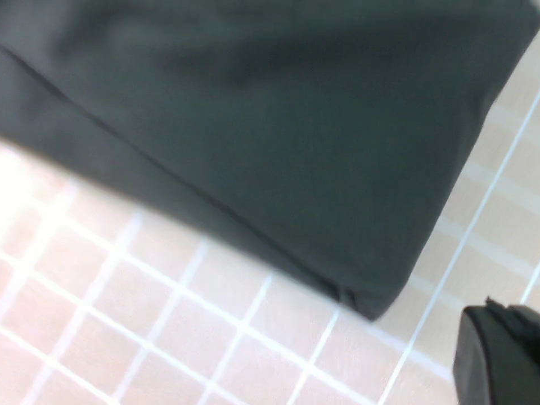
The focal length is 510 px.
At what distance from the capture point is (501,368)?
84 mm

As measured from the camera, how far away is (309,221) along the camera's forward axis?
0.298 meters

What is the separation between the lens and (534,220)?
0.305 m

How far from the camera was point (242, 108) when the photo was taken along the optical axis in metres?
0.315

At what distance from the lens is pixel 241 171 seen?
31.5cm

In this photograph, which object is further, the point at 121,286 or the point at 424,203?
the point at 121,286

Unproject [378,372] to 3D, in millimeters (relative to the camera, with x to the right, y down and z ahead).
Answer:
(65, 102, 302)

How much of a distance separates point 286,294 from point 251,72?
13.9 centimetres

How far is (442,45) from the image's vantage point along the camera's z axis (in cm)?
27.8

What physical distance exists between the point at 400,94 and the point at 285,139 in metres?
0.072

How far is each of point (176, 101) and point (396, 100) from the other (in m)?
0.133

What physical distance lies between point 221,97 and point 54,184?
13.4 centimetres

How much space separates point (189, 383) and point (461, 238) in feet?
0.630

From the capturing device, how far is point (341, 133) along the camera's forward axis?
30.1cm

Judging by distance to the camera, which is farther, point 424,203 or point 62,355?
point 62,355

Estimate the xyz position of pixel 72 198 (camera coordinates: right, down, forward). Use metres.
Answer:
(-0.131, -0.002, 0.355)

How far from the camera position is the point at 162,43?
317mm

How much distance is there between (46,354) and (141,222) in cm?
10.3

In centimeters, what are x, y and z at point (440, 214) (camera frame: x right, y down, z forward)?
(10.1, 0.7, 29.7)

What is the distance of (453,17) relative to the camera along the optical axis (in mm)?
271
